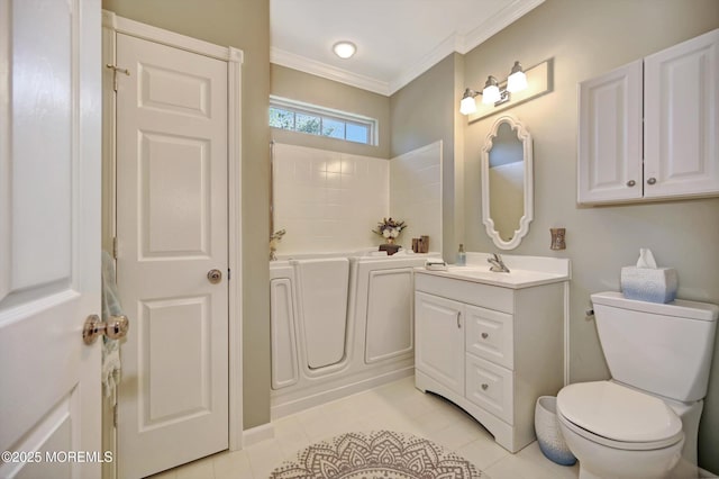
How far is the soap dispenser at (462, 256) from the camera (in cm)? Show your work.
Endpoints: (461, 243), (461, 266)
True span ≈ 18.6 cm
Apparent span = 266 - 243 = 23 px
Focal length ≈ 300 px
Distance = focal length × true span / apparent span = 300 × 18.6 / 23 = 242.6 cm
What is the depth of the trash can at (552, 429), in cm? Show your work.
Endpoints: (540, 396), (563, 465)
True span ≈ 37.3 cm
Apparent span = √((563 - 540)² + (465 - 396)²) = 73 px
Distance = focal length × true span / apparent span = 300 × 37.3 / 73 = 153.3 cm
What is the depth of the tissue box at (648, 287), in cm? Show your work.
Endpoints: (620, 283), (677, 286)
True span ≈ 27.0 cm
Apparent span = √((677 - 620)² + (286 - 283)²) = 57 px
Distance = focal length × true span / apparent span = 300 × 27.0 / 57 = 142.1 cm
